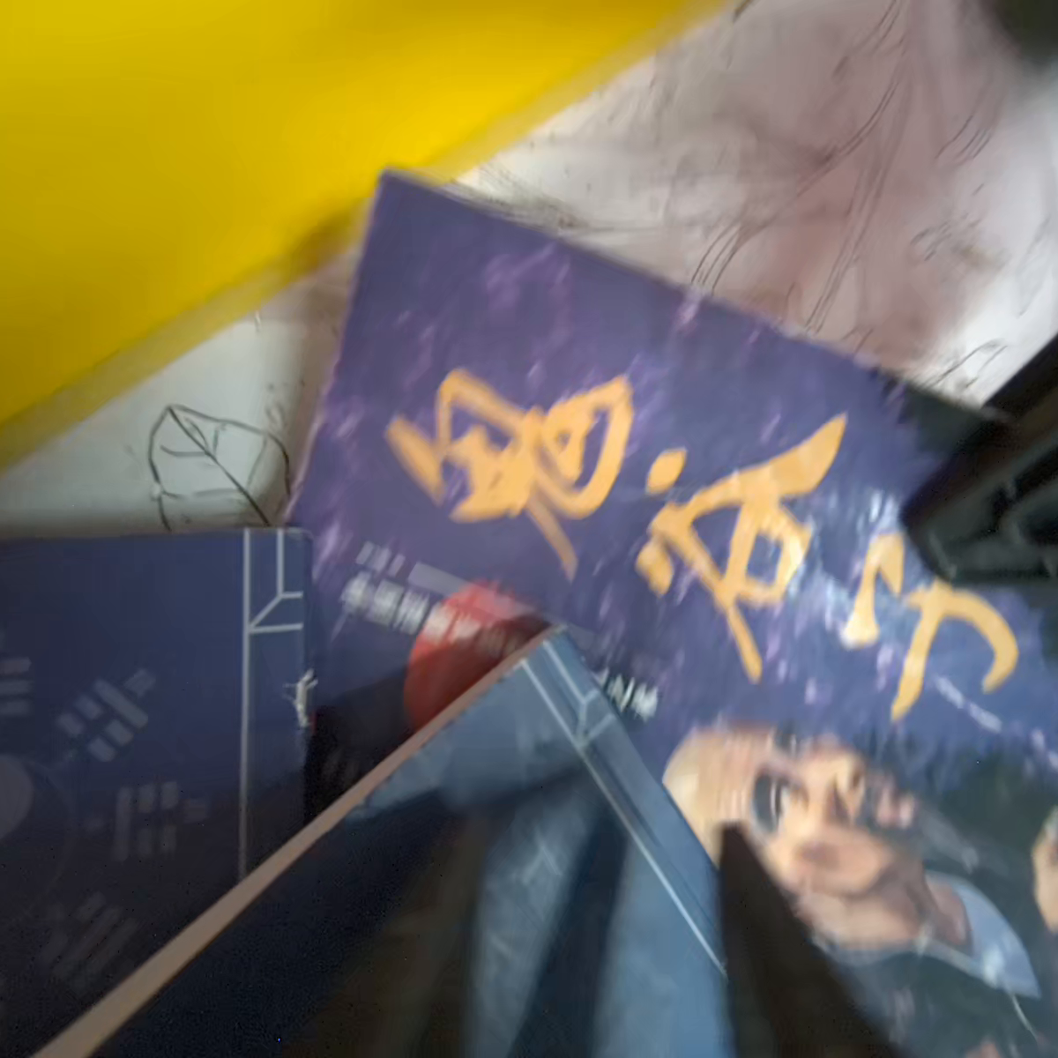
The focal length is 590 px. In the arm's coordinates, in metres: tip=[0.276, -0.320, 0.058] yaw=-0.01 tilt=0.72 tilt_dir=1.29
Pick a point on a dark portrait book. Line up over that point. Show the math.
Dark portrait book: pixel (1036, 784)
Going straight down, the gripper lands at: (590, 840)
Offset right in the image ≈ 0.095 m
Offset up in the image ≈ 0.004 m
Image right, in the arm's axes = (cos(yaw), sin(yaw)) = (cos(-0.01), sin(-0.01)) = (1.000, -0.010)
Image up, in the arm's axes = (-sin(yaw), cos(yaw)) = (0.010, 1.000)
Move = offset right * image right + offset up * image up = 0.095 * (1.000, -0.010) + 0.004 * (0.010, 1.000) = (0.095, 0.003) m
New position = tip + move = (0.276, -0.320) + (0.095, 0.003) = (0.371, -0.317) m
Length of the move = sqrt(0.095^2 + 0.003^2) = 0.095 m
Lined up before moving (within 0.02 m)? 0.095 >= 0.02, so no
